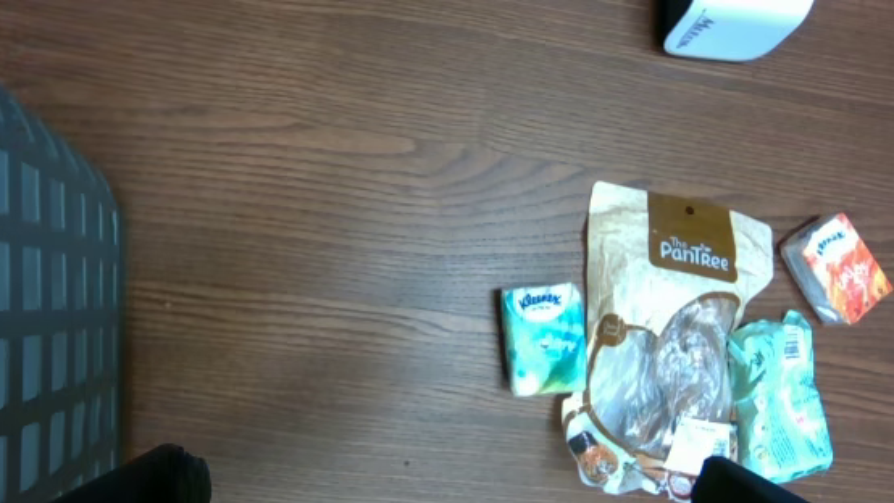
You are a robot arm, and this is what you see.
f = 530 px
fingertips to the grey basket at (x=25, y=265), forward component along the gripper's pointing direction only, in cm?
11.5 cm along the approach axis.
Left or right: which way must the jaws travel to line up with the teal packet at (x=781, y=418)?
That's right.
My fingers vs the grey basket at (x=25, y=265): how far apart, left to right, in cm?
Best guess: 16.4 cm left.
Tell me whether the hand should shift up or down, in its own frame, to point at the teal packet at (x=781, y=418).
Move the gripper down.
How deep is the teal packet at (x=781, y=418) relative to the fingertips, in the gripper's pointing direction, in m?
The teal packet at (x=781, y=418) is 0.240 m ahead.
